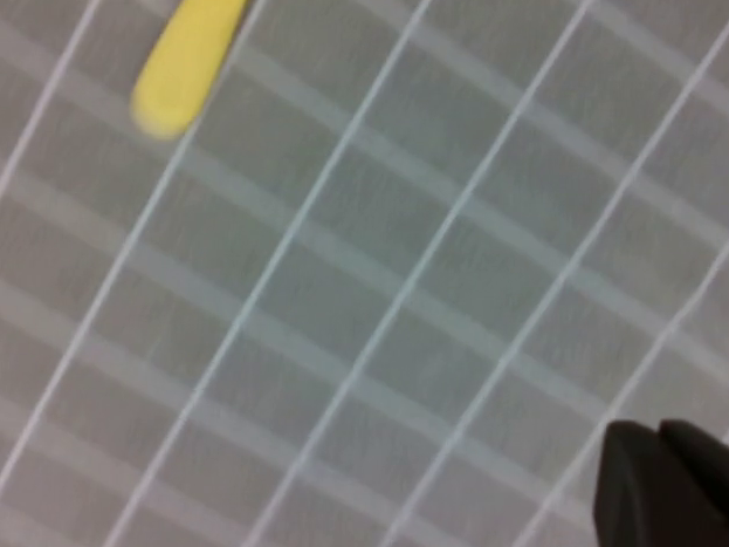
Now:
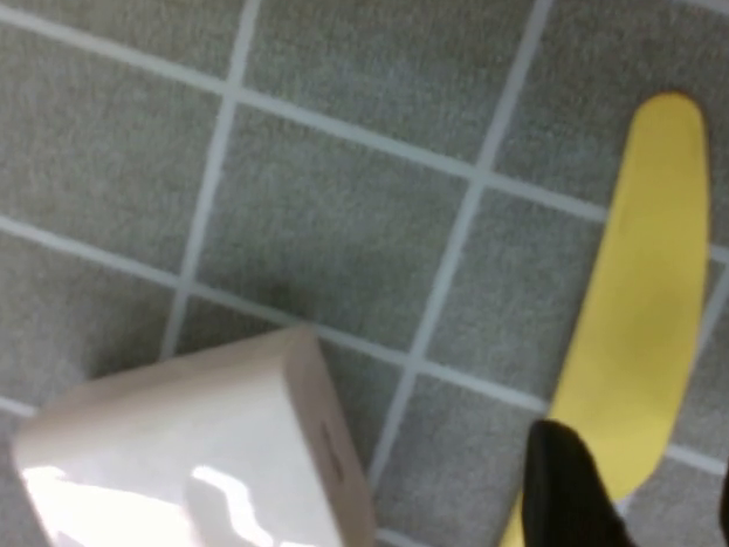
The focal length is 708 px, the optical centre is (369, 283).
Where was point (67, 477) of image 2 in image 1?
out of view
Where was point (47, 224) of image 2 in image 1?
out of view
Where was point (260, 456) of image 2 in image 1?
out of view
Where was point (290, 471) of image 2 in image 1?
out of view
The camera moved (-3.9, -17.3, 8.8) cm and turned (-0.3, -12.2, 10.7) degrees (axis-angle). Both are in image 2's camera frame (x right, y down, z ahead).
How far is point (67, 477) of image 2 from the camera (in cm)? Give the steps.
In image 1: out of view, so can't triangulate
Depth ≈ 13.0 cm
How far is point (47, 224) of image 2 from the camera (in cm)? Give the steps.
In image 1: out of view, so can't triangulate
Depth ≈ 15.2 cm
